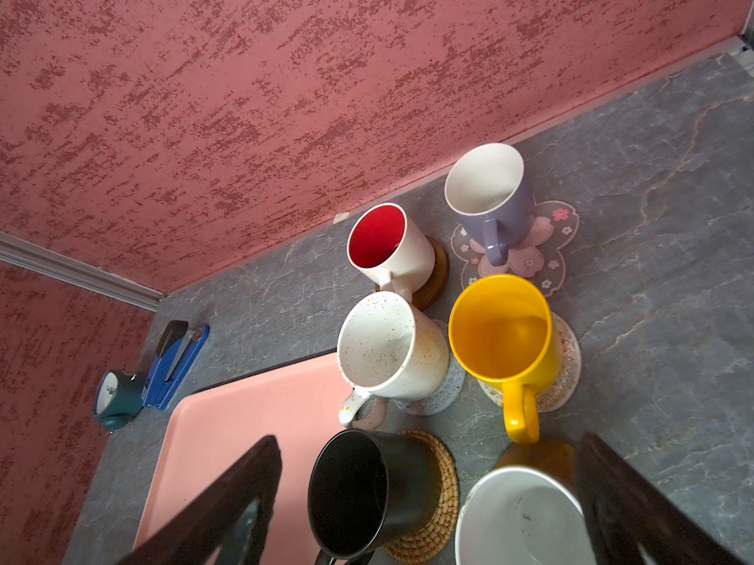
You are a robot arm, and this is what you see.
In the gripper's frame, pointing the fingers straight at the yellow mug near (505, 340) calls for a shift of 9 cm right and 12 cm down.
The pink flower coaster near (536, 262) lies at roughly 36 cm from the camera.
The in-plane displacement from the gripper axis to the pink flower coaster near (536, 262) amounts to 13 cm right and 6 cm down.
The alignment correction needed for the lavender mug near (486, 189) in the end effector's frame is 8 cm right and 0 cm up.
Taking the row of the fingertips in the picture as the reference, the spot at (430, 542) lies below it.
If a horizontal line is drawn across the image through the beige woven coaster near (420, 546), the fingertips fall above it.
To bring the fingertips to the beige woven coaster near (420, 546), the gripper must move 0 cm right, 26 cm down and 10 cm forward.
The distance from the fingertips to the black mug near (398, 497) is 19 cm.
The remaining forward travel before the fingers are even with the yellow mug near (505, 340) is 20 cm.
